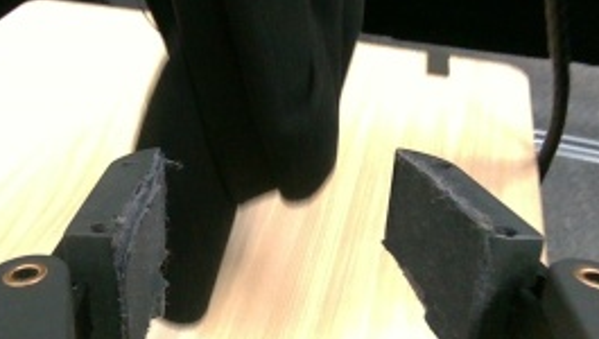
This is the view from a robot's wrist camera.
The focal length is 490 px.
**Question:** Looking at this photo, what's the depth of point (136, 21)? In m, please. A rough figure will do.
**Answer:** 0.56

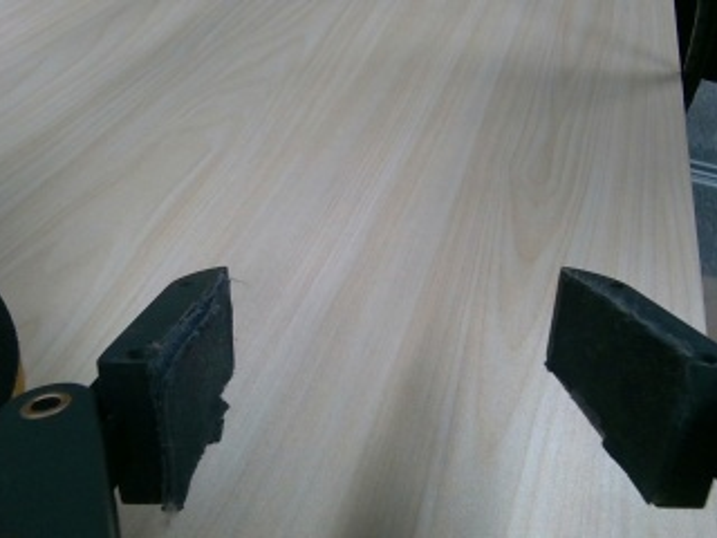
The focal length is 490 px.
**Question:** Looking at this photo, what's the depth of point (417, 458)? In m, please. A rough figure will do.
**Answer:** 0.15

